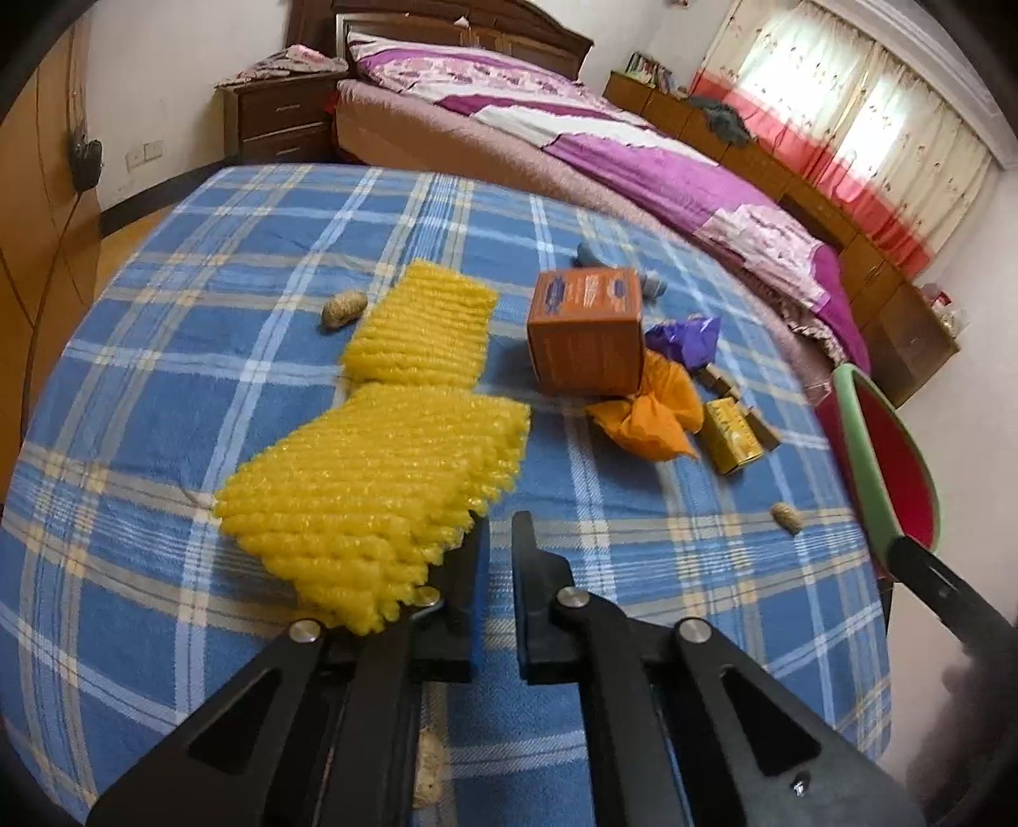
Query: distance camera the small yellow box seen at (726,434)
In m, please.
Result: 0.188m
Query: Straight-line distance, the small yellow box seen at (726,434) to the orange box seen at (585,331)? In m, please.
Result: 0.104m
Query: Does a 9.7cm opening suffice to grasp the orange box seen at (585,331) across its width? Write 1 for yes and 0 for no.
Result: 1
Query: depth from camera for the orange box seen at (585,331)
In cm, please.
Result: 15.4cm
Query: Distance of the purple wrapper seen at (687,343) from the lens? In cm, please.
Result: 21.0cm
